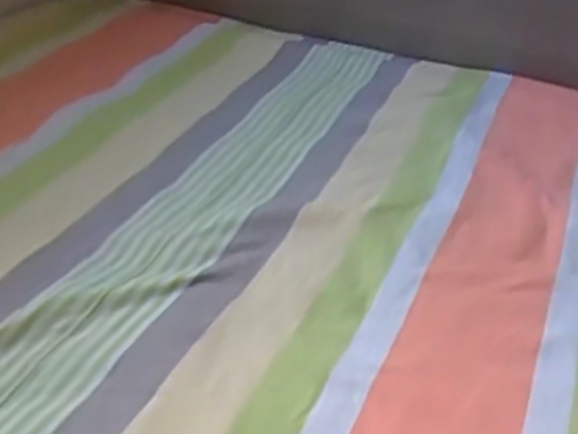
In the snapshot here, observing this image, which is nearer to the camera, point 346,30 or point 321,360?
point 321,360

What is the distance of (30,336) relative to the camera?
2.041 feet

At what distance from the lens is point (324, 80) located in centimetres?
110.4

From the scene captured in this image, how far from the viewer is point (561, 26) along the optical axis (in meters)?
1.129

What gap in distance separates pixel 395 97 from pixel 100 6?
534 mm

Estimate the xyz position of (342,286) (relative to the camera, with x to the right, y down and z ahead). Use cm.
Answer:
(4.9, 6.2, 71.7)

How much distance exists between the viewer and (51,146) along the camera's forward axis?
2.886 feet

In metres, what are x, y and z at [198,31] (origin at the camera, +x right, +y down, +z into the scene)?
(-0.133, -0.276, 1.202)

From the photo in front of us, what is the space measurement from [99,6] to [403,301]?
2.699 feet

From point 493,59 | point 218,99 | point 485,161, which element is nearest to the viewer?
point 485,161

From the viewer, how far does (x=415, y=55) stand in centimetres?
121.9

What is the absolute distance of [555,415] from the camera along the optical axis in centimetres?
58.6

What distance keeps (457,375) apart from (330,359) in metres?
0.101

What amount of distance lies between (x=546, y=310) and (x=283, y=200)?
290 mm

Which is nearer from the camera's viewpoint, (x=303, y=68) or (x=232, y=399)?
(x=232, y=399)

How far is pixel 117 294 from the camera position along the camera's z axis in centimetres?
67.0

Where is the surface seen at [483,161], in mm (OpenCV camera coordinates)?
(227, -65, 922)

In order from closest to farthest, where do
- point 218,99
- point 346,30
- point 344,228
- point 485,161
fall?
1. point 344,228
2. point 485,161
3. point 218,99
4. point 346,30

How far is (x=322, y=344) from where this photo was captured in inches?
25.59

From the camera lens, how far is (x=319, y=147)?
942 millimetres

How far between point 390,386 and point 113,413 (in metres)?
0.201

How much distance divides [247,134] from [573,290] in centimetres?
42.4

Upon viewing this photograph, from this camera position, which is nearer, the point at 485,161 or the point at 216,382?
the point at 216,382
